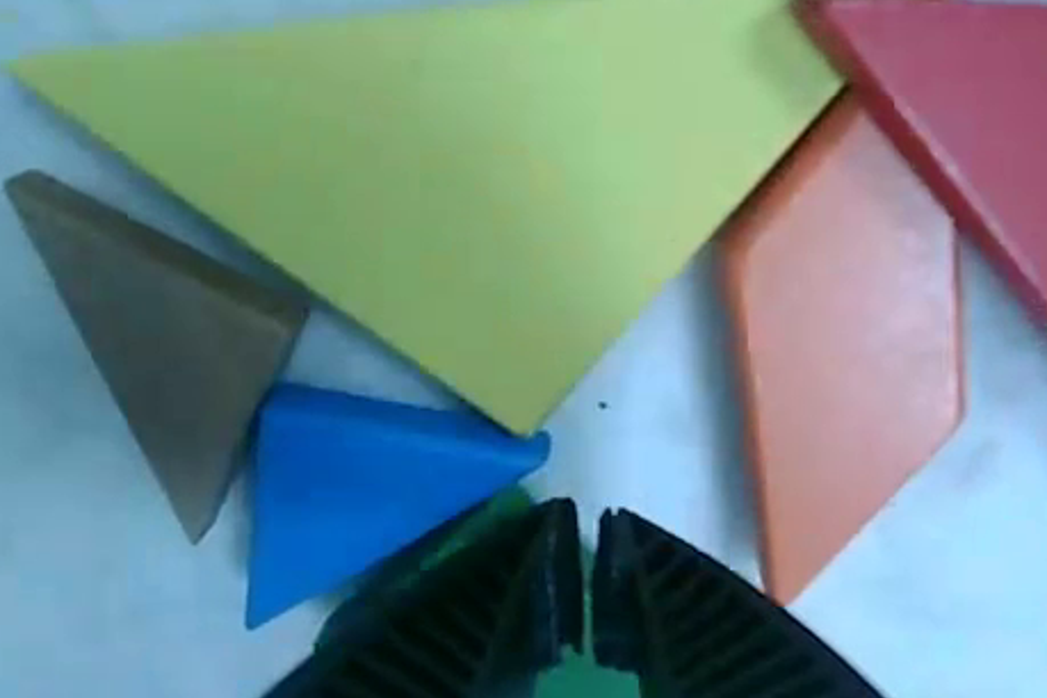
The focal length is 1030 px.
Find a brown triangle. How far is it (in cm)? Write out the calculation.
Pixel: (158, 331)
Edges: (94, 364), (255, 278)
Span in pixels = √((255 − 94)² + (364 − 278)²) = 183 px
Actual span ≈ 2.2 cm
Depth = focal length × actual span / span in pixels = 1030 × 2.2 / 183 = 12.4 cm
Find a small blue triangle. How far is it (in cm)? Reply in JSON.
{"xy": [363, 493], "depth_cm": 12.7}
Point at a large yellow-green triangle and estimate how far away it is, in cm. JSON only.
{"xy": [487, 158], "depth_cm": 11.0}
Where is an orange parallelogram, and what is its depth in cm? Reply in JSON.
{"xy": [845, 363], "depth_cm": 11.7}
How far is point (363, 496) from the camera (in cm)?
12.7
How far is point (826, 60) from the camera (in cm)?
10.3
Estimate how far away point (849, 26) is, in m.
0.097
